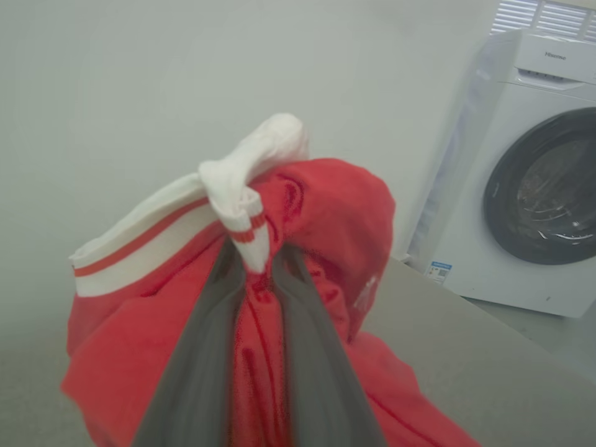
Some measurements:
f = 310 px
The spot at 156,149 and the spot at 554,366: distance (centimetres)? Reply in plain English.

Measured in 3D, the distance from the spot at 156,149 to the spot at 554,366 is 67.1 cm.

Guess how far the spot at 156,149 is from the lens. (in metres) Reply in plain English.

The spot at 156,149 appears at a camera distance of 0.457 m.

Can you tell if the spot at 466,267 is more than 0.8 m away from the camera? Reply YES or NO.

YES

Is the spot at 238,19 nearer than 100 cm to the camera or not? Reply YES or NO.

YES

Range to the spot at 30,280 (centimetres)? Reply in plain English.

The range from the camera to the spot at 30,280 is 41.4 cm.

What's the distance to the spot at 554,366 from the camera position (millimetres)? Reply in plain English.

In this image, the depth of the spot at 554,366 is roughly 448 mm.

